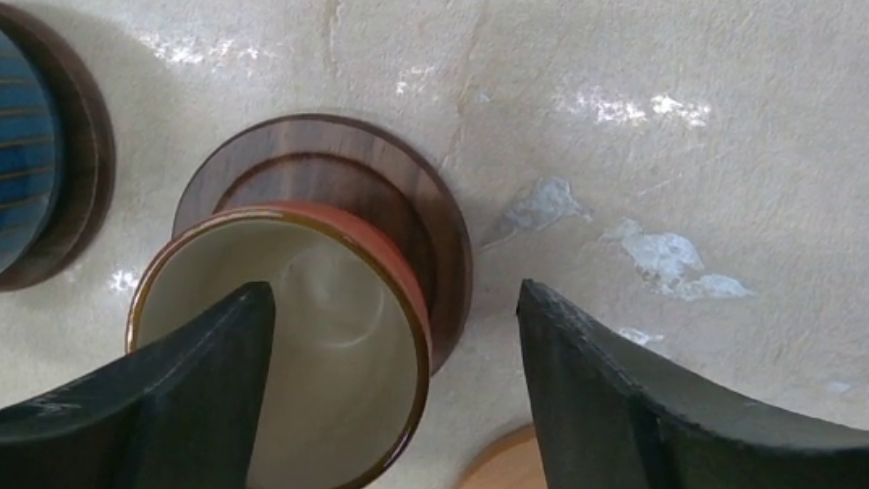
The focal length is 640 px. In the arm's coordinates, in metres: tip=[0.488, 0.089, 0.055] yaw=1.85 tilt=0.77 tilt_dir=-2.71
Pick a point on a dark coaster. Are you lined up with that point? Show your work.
Dark coaster: at (342, 162)
Spot straight below the gripper: (410, 271)
Offset right in the picture ≈ -0.020 m
Offset up in the picture ≈ 0.030 m
Picture right, in the arm's axes = (cos(yaw), sin(yaw)) = (cos(1.85), sin(1.85)) = (-0.276, 0.961)
Picture up, in the arm's axes = (-sin(yaw), cos(yaw)) = (-0.961, -0.276)
Move = offset right * picture right + offset up * picture up = -0.020 * (-0.276, 0.961) + 0.030 * (-0.961, -0.276) = (-0.023, -0.028) m
Goal = tip + move = (0.488, 0.089) + (-0.023, -0.028) = (0.465, 0.061) m
Length of the move = sqrt((-0.023)^2 + (-0.028)^2) = 0.036 m
Lined up (within 0.02 m)? 0.036 >= 0.02, so no
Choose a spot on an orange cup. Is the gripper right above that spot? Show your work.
Orange cup: at (348, 373)
Spot straight below the gripper: (410, 271)
Offset right in the picture ≈ -0.012 m
Offset up in the picture ≈ -0.021 m
Picture right, in the arm's axes = (cos(yaw), sin(yaw)) = (cos(1.85), sin(1.85)) = (-0.276, 0.961)
Picture up, in the arm's axes = (-sin(yaw), cos(yaw)) = (-0.961, -0.276)
Move = offset right * picture right + offset up * picture up = -0.012 * (-0.276, 0.961) + (-0.021) * (-0.961, -0.276) = (0.023, -0.006) m
Goal = tip + move = (0.488, 0.089) + (0.023, -0.006) = (0.511, 0.083) m
Length of the move = sqrt(0.023^2 + (-0.006)^2) = 0.024 m
Lined up (within 0.02 m)? 0.024 >= 0.02, so no
